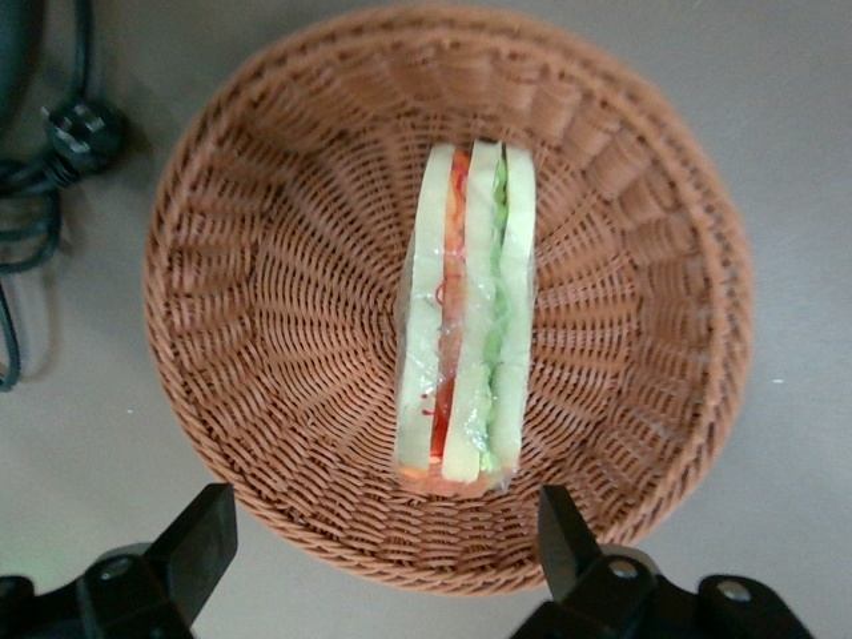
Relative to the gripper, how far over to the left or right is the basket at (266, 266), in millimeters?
The left/right displacement of the basket at (266, 266) relative to the tool tip is 80 mm to the left.
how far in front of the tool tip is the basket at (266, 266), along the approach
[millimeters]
Ignoring sideways offset, the basket at (266, 266) is ahead of the fingertips along the tool axis by 144 mm.
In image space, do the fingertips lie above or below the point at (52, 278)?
In the 2D image, the fingertips are below the point at (52, 278).
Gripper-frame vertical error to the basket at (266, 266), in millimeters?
Measured in the wrist cam image, the basket at (266, 266)'s vertical distance from the end effector's aim line is 64 mm up.
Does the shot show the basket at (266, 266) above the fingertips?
Yes.
